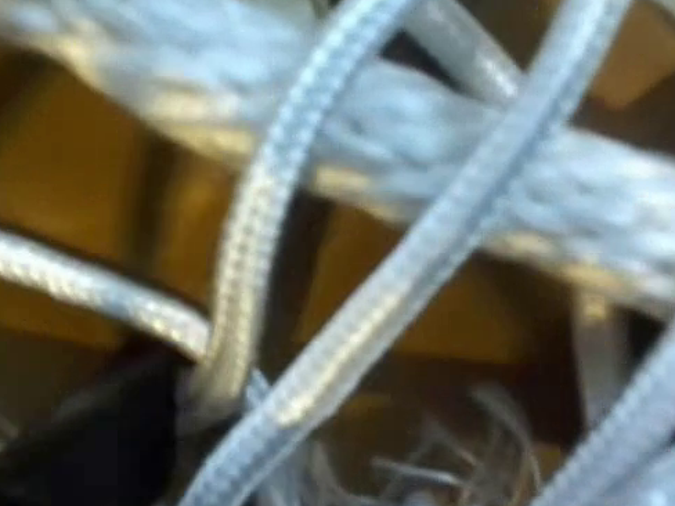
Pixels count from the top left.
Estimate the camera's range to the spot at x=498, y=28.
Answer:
About 129 millimeters.
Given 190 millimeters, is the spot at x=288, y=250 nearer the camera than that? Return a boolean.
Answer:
True
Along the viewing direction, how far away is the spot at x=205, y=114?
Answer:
About 119 millimeters.
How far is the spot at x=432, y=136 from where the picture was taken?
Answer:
About 122 millimeters.
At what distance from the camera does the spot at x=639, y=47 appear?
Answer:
About 132 millimeters.
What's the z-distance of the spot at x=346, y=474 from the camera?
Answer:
About 145 millimeters.
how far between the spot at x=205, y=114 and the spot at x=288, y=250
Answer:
About 25 millimeters.
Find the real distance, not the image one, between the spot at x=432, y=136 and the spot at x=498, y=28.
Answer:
About 19 millimeters.
